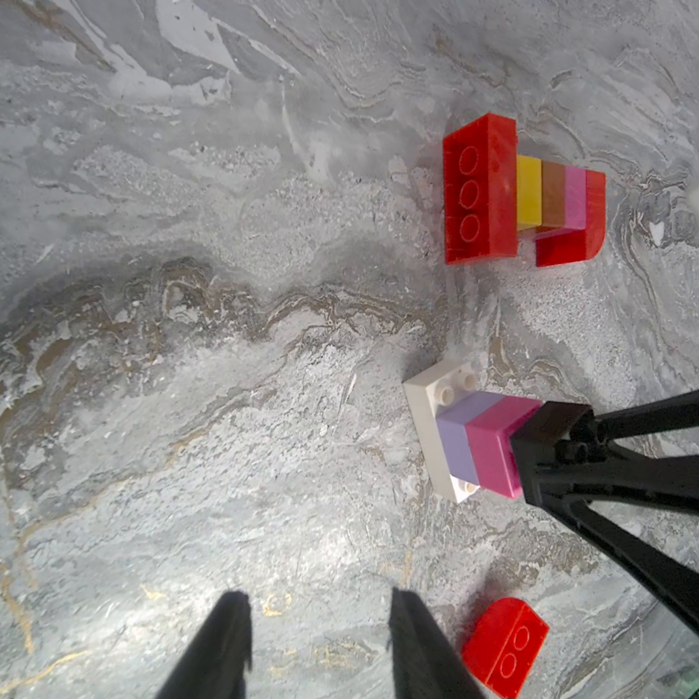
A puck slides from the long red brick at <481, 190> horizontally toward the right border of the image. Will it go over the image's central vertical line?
no
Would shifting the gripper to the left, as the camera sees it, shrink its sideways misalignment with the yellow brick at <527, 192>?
no
